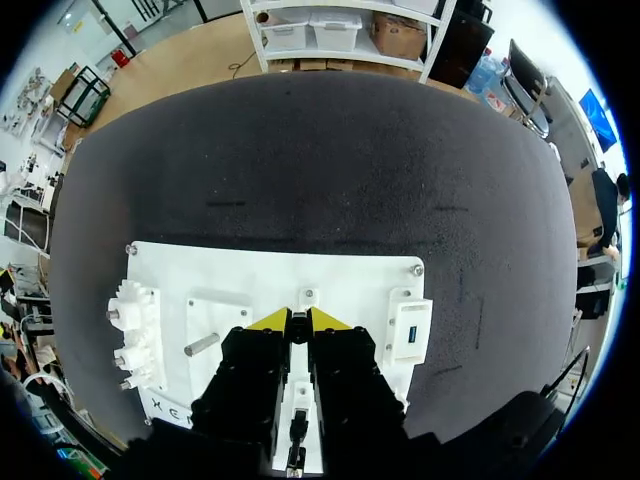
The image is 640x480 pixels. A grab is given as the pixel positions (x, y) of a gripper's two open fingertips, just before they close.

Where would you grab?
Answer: [[371, 327], [432, 323]]

